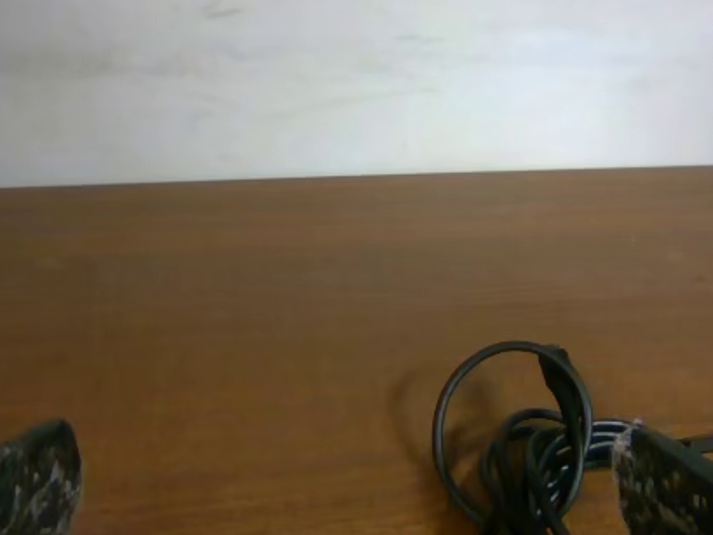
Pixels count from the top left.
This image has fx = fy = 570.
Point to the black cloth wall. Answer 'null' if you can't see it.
null
Find the distance between pixel (x=590, y=171) and the pale wall at pixel (x=361, y=44). Answer in a sentence. Answer 'null' if you can't see it.
A straight line from pixel (x=590, y=171) to the pale wall at pixel (x=361, y=44) would be 0.301 meters long.
